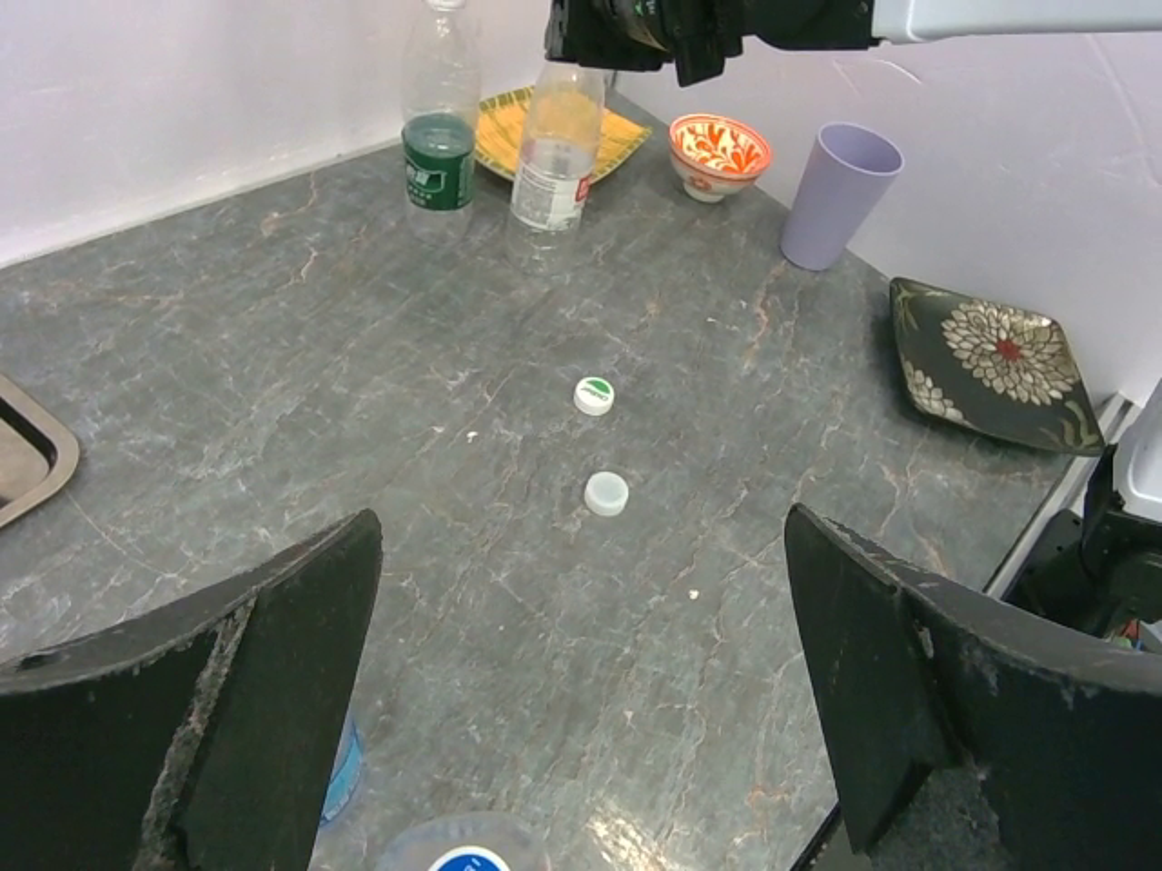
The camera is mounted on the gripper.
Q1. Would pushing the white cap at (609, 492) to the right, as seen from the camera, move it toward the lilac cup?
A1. Yes

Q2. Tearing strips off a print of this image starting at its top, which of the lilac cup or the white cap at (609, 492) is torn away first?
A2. The lilac cup

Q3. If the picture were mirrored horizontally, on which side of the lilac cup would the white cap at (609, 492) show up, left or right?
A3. Right

